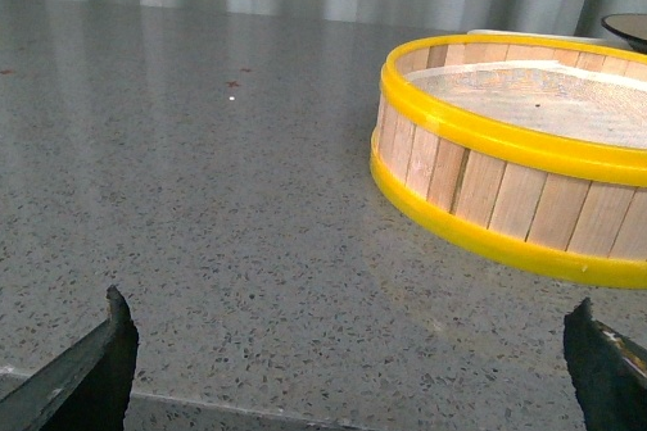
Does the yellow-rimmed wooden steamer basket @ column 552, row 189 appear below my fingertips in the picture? no
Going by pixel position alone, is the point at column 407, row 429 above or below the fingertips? below
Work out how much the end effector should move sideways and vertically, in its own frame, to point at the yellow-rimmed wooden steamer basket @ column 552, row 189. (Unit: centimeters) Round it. right by 10 centimeters / down by 3 centimeters
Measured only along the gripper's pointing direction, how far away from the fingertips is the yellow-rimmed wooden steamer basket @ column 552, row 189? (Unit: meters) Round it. 0.12 meters
